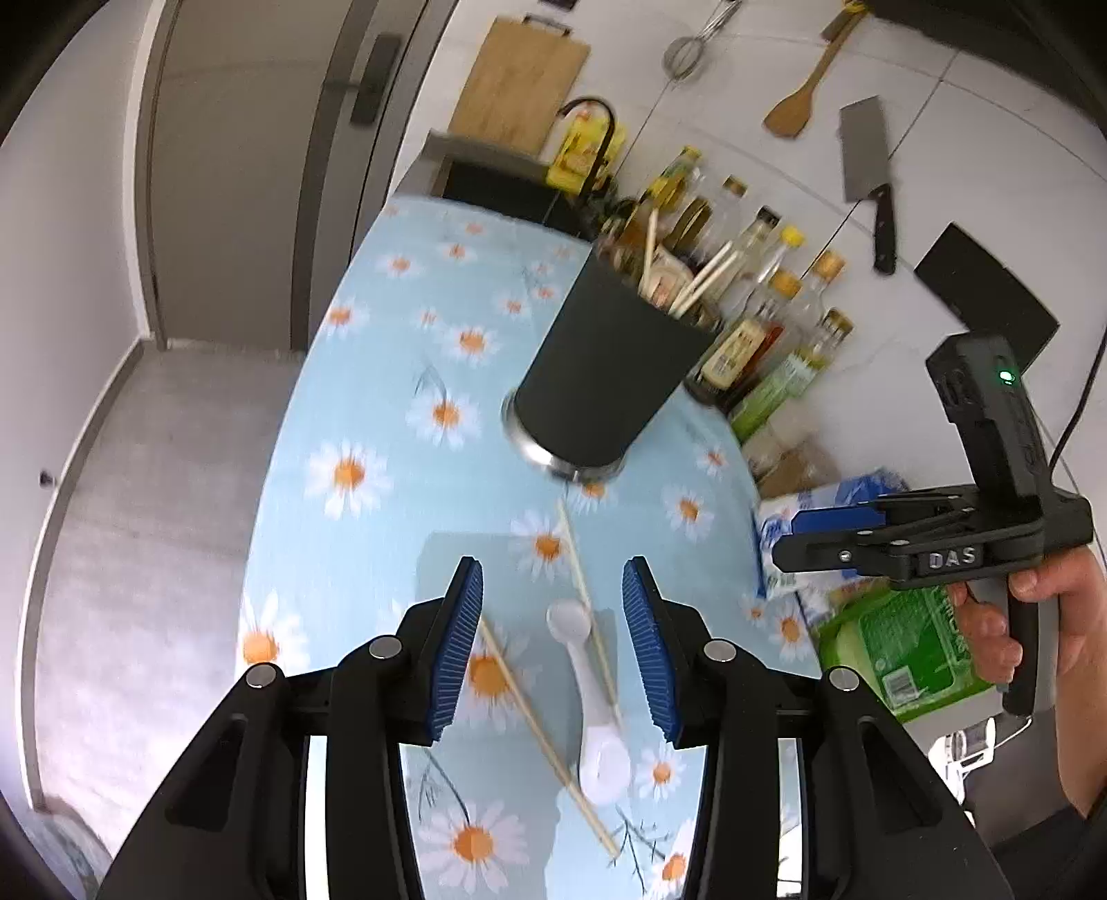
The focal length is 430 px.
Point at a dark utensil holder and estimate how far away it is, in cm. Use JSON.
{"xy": [609, 367], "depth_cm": 27.4}
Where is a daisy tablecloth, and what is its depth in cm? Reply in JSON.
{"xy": [386, 415], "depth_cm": 31.1}
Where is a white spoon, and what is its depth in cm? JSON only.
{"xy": [592, 698], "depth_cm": 22.8}
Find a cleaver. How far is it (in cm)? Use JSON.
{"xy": [869, 172], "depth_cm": 33.5}
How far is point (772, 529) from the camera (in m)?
0.383
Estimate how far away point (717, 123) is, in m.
0.622
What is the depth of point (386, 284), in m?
0.414
